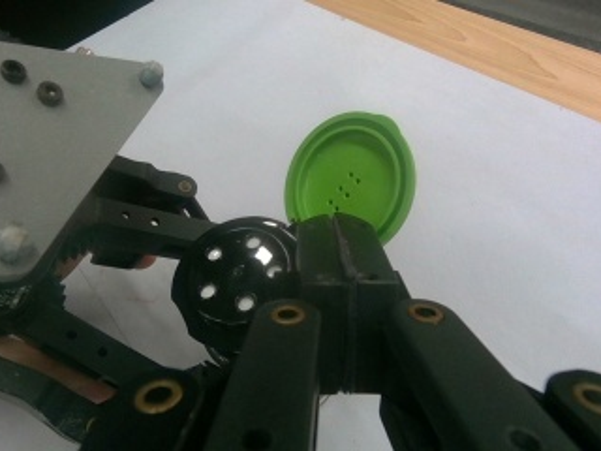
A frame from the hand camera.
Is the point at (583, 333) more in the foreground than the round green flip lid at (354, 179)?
No.
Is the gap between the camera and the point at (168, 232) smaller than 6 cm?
No.
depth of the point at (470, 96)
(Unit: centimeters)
28.1 cm.
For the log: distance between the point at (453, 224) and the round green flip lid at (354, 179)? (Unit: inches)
4.8 in.
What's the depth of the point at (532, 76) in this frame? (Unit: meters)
0.312 m.
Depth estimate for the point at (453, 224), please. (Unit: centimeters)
22.9 cm.
